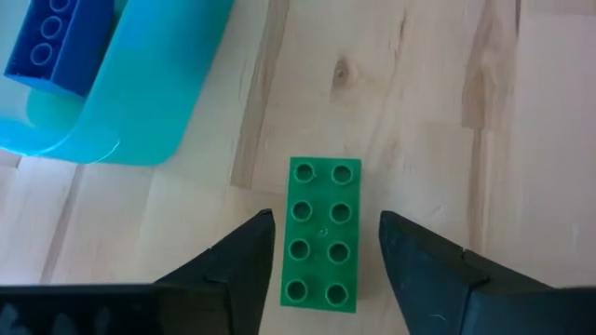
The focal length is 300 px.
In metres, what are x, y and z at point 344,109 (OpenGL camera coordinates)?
(0.022, 0.031, -0.154)

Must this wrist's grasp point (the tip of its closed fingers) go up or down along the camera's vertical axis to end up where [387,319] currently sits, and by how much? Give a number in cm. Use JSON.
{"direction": "down", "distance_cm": 4.8}

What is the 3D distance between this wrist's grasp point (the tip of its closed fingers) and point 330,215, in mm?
12

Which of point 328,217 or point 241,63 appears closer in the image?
point 328,217

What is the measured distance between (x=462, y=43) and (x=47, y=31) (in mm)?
217

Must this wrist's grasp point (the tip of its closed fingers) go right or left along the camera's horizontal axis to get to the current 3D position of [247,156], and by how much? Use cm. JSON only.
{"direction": "left", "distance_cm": 3.8}

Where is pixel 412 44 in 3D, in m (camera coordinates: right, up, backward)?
(0.057, 0.065, -0.154)

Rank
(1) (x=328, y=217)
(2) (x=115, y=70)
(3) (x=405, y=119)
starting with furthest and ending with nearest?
(3) (x=405, y=119) > (1) (x=328, y=217) > (2) (x=115, y=70)

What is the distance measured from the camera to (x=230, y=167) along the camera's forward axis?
0.516ft

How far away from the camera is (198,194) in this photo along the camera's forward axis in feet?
0.52

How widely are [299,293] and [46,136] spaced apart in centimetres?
13.8

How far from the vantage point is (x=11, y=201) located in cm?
17.3

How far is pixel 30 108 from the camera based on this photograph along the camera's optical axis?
176mm

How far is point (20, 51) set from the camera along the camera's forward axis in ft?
0.52

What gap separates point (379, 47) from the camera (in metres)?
0.16

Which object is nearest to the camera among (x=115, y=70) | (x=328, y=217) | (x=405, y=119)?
(x=115, y=70)

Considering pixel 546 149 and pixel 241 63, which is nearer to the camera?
pixel 546 149

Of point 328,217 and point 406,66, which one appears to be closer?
point 328,217

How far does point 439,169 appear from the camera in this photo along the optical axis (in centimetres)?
14.2

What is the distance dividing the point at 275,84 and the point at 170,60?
0.172ft

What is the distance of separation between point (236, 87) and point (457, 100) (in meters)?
0.11

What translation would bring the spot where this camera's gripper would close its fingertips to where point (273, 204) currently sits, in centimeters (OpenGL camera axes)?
(-2.4, 0.2, -4.1)

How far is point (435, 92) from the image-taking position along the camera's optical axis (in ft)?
0.49

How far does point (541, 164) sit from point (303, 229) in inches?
4.44

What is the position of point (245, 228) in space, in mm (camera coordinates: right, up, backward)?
(-16, -17, -88)

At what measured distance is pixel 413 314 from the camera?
0.08m
